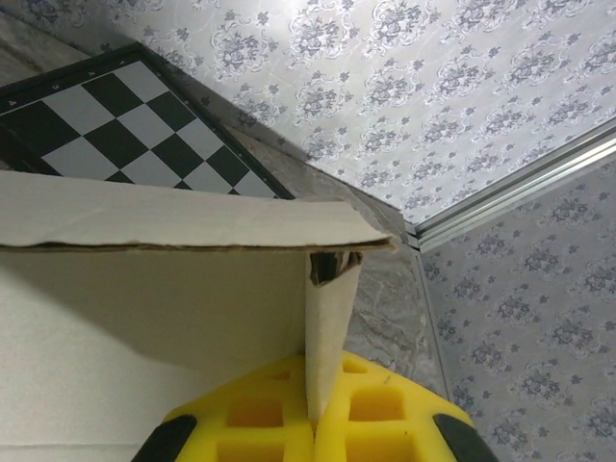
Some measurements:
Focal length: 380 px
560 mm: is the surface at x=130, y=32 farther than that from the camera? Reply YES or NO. NO
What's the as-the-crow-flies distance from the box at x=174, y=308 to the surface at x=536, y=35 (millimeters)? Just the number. 499
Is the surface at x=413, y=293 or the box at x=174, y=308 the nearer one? box at x=174, y=308
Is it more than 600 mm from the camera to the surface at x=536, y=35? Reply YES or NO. NO
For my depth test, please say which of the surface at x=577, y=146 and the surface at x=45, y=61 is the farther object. surface at x=577, y=146
